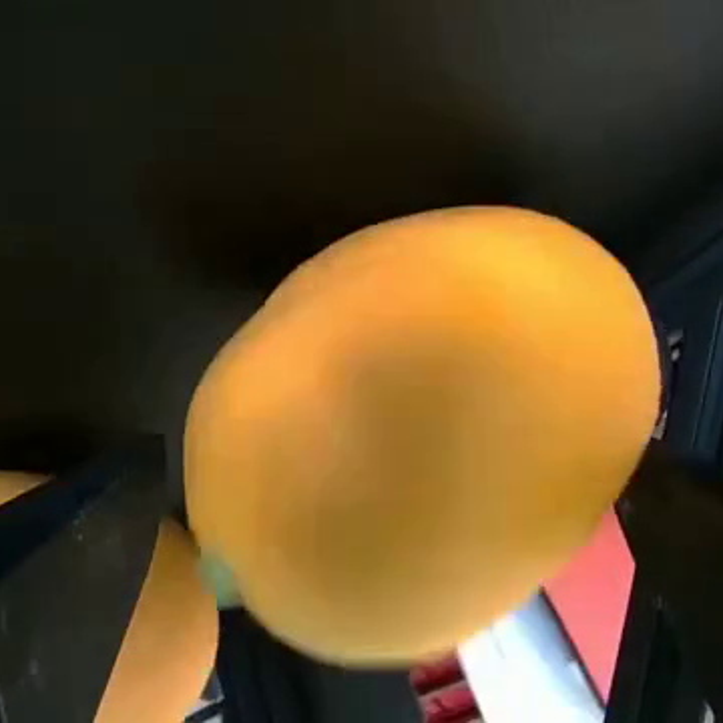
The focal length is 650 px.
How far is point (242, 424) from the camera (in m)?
0.090
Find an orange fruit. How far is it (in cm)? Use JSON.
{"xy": [420, 434], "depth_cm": 8.2}
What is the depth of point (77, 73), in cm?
6.7
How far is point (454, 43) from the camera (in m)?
0.081
